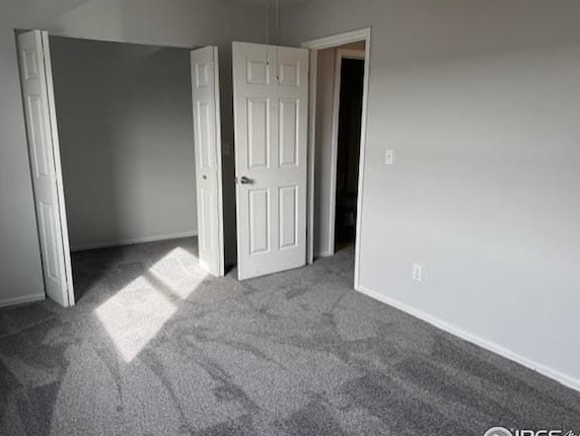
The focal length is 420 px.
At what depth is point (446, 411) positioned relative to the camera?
7.26 feet

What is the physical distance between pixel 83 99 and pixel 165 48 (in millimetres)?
1116

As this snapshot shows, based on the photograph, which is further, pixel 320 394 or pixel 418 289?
pixel 418 289

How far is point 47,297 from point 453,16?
375 cm

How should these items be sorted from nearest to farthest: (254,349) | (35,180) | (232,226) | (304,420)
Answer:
1. (304,420)
2. (254,349)
3. (35,180)
4. (232,226)

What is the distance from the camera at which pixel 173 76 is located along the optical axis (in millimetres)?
5071

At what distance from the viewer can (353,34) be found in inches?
138

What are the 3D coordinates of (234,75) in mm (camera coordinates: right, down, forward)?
(-470, -1210, 3601)

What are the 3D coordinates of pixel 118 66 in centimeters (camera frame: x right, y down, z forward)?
(-192, -169, 471)

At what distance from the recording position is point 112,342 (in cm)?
284

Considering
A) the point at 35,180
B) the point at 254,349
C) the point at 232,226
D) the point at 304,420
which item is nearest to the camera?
the point at 304,420

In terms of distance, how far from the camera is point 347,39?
3585 mm

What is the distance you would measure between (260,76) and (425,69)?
4.68 feet

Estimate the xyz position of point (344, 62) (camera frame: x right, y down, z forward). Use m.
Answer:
(0.73, -2.10, 5.77)

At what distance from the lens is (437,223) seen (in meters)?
3.05

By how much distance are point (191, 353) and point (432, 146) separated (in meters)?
2.16

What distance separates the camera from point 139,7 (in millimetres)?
3510

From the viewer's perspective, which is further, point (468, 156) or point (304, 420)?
point (468, 156)

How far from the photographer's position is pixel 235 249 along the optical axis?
4.50 m

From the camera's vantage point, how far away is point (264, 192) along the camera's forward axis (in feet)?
12.9

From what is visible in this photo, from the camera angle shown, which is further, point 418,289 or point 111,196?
point 111,196

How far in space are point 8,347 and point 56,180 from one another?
120 centimetres

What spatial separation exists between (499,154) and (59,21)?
328 centimetres
